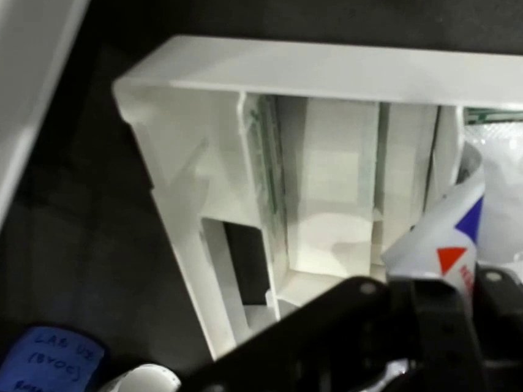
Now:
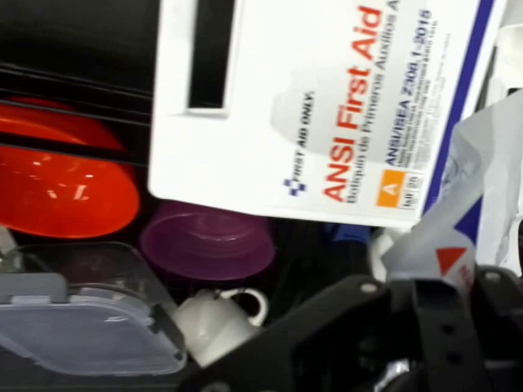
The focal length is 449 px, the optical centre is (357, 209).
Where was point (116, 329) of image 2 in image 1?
out of view
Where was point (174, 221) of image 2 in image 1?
out of view
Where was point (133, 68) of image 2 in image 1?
out of view
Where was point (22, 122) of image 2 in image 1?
out of view
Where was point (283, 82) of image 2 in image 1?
out of view
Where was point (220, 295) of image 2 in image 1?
out of view
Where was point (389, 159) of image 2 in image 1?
out of view
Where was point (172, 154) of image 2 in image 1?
out of view
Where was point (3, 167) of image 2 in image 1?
out of view
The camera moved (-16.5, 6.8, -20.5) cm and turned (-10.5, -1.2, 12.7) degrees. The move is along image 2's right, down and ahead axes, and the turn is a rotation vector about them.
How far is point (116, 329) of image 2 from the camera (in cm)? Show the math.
In image 1: out of view, so can't triangulate
Depth ≈ 40.1 cm
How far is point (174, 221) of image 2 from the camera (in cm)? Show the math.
In image 1: out of view, so can't triangulate
Depth ≈ 39.4 cm
